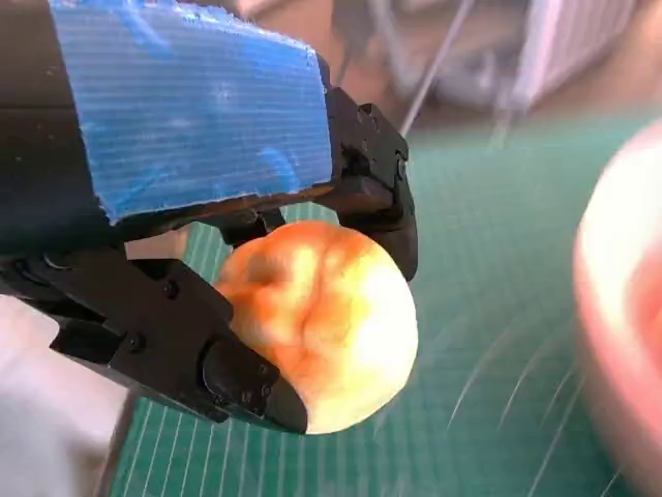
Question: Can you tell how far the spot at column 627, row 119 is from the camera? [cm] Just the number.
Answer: 31.8

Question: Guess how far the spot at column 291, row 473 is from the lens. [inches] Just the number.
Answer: 7.6

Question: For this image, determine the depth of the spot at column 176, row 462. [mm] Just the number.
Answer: 205

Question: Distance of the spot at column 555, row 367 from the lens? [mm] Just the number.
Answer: 204

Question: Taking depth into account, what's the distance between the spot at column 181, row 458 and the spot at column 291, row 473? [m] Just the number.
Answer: 0.059

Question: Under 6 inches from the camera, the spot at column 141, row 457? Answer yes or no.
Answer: No

